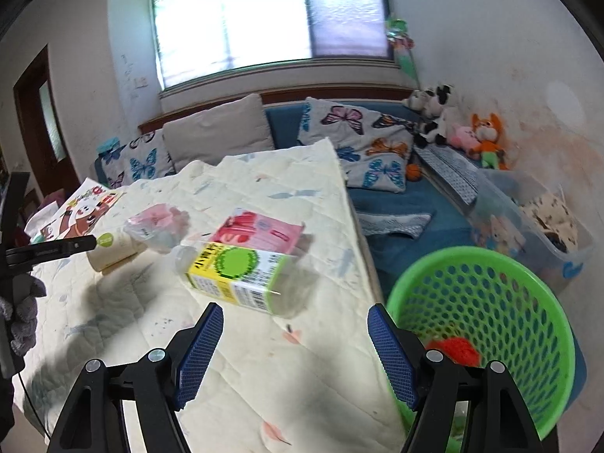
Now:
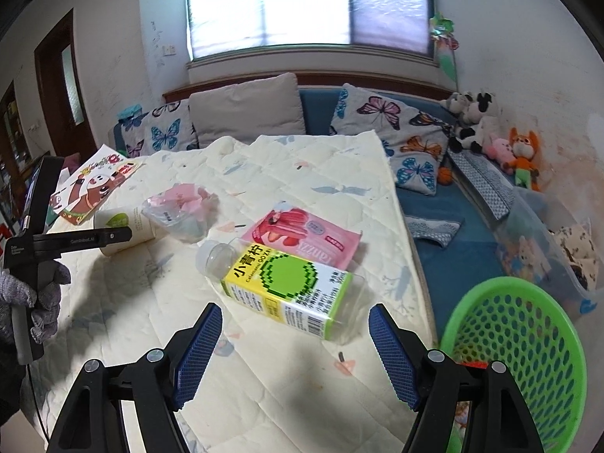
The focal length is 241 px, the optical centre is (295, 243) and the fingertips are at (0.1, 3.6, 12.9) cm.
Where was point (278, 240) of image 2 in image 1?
[233, 239]
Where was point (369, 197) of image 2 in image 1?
[319, 197]
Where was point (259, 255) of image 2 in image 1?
[215, 250]
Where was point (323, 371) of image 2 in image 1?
[273, 341]
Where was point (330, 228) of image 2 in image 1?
[276, 224]
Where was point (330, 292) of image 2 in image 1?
[268, 270]
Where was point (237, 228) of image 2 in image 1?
[204, 236]
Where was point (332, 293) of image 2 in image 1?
[270, 270]
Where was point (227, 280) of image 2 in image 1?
[190, 272]
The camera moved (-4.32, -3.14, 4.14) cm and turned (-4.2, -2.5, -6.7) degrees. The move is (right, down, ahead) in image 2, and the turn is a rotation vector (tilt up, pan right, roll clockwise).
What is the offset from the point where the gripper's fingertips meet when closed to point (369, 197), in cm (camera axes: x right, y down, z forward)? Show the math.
Same point in image 1: (319, 197)
Lens distortion: too large to triangulate
Estimated depth ≈ 35.0 cm
Right of the camera ≈ 11.3 cm
Down from the camera ≈ -7.0 cm
Offset = (right, down, depth) − fingertips = (11.3, -7.0, 35.0) − (0.1, 3.6, 12.9) = (11.2, -10.6, 22.1) cm
Between the fingers? no
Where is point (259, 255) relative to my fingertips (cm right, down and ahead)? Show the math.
Same point in image 1: (215, 250)
Lens distortion: too large to triangulate
Estimated depth ≈ 21.5 cm
Right of the camera = (x − centre x) × depth ÷ focal length = (259 − 295) × 21.5 ÷ 241 = -3.2 cm
Down from the camera = (y − centre y) × depth ÷ focal length = (255 − 243) × 21.5 ÷ 241 = 1.1 cm
Offset = (right, down, depth) − fingertips = (-3.2, 1.1, 21.5) − (0.1, 3.6, 12.9) = (-3.3, -2.5, 8.6) cm
Between the fingers? no
